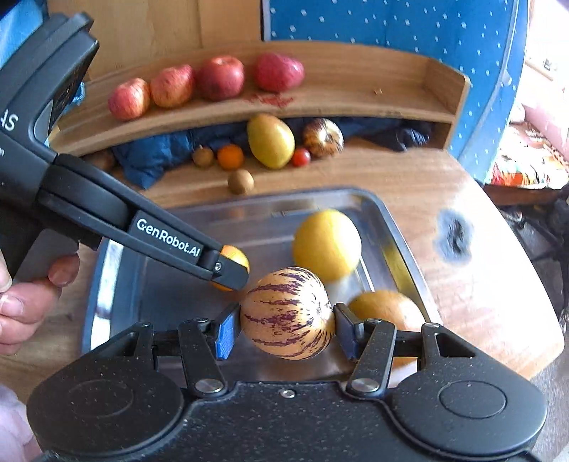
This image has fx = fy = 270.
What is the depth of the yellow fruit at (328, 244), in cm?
21.5
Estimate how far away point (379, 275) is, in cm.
23.4
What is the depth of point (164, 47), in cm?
29.2
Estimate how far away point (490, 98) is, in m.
0.330
